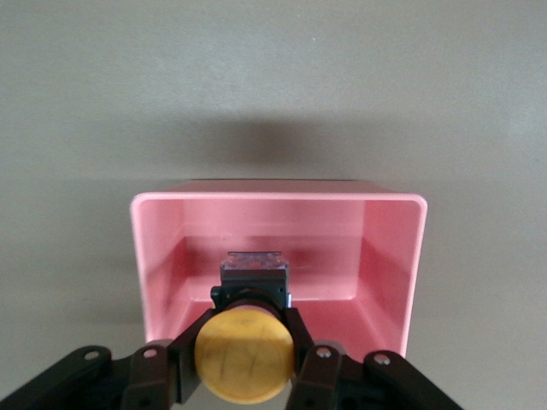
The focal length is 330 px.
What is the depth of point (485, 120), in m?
0.227
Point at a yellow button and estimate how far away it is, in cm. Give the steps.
Position in the image: (244, 352)
Edge pixels: (195, 355), (293, 355)
Apparent size = 293 - 195 = 98 px
True size ≈ 3.7 cm
Depth = focal length × true size / apparent size = 330 × 3.7 / 98 = 12.5 cm
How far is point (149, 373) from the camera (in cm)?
10.1
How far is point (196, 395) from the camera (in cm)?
27.2
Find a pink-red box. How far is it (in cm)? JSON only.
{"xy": [348, 235], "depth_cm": 24.1}
